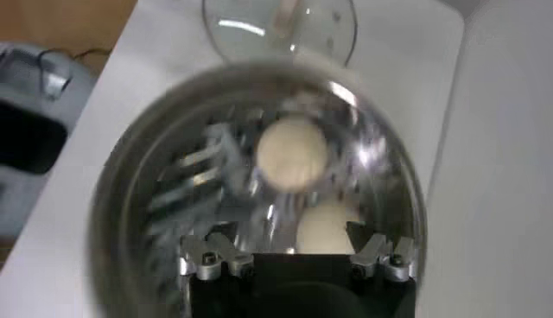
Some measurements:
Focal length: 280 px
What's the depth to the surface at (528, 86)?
16.5 inches
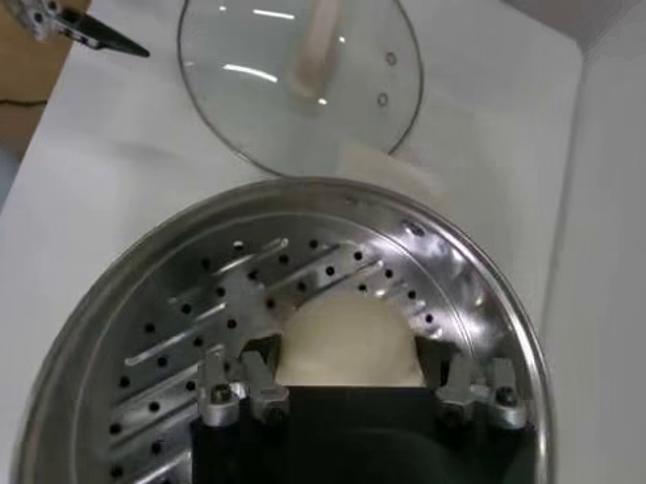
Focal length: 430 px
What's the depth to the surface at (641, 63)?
20.0 inches
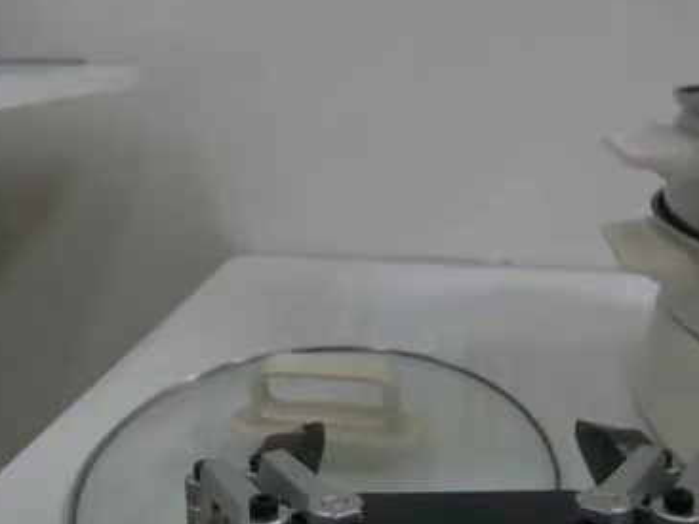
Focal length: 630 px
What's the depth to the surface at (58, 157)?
30.1 inches
